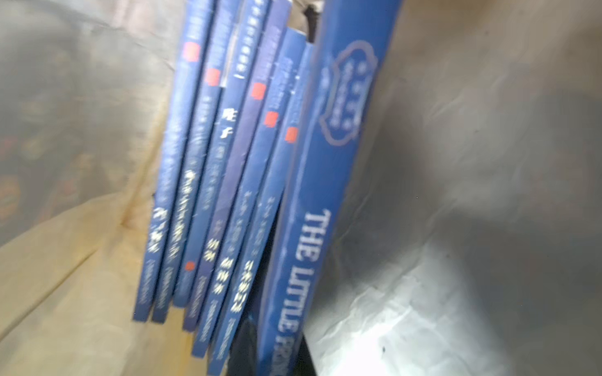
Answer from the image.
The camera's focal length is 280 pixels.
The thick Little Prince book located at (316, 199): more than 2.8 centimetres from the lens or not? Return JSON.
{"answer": true}
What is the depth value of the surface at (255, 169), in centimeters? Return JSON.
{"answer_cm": 12.1}
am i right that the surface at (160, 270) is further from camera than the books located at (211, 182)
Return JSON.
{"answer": true}
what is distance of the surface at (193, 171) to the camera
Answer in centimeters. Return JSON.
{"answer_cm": 11.6}
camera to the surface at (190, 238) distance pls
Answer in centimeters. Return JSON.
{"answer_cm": 12.7}
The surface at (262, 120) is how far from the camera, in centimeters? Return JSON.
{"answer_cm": 11.5}
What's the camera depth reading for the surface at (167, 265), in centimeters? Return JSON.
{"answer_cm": 12.6}
